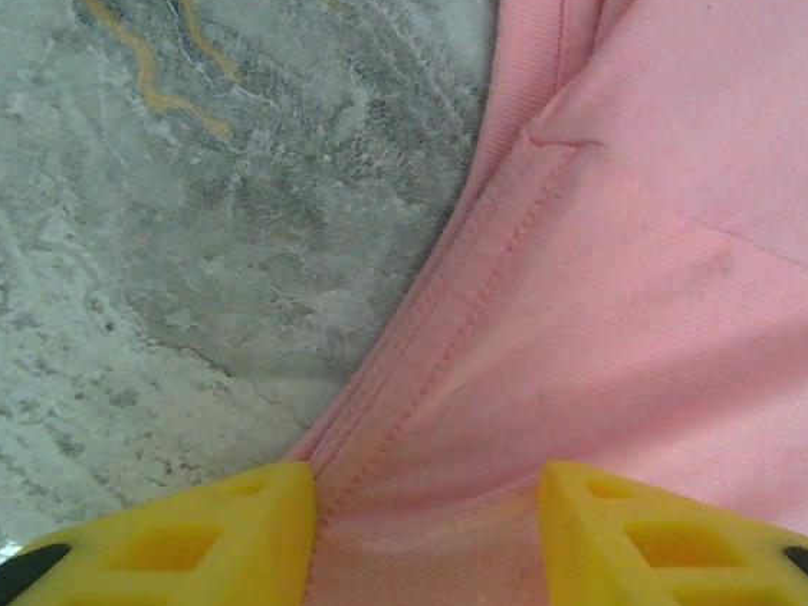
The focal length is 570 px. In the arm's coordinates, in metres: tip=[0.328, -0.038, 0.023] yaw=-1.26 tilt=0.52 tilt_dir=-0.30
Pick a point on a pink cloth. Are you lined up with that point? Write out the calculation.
Pink cloth: at (636, 304)
Where the gripper would land: (409, 475)
Gap right in the picture ~ 0.046 m
Gap up in the picture ~ 0.029 m
Picture right, in the arm's axes = (cos(yaw), sin(yaw)) = (cos(-1.26), sin(-1.26)) = (0.306, -0.952)
Picture up, in the arm's axes = (-sin(yaw), cos(yaw)) = (0.952, 0.306)
Move = gap right * picture right + gap up * picture up = 0.046 * (0.306, -0.952) + 0.029 * (0.952, 0.306) = (0.042, -0.035) m
New position = tip + move = (0.328, -0.038) + (0.042, -0.035) = (0.370, -0.073) m
Length of the move = sqrt(0.042**2 + (-0.035)**2) = 0.055 m
Lined up (within 0.02 m)? 0.055 >= 0.02, so no
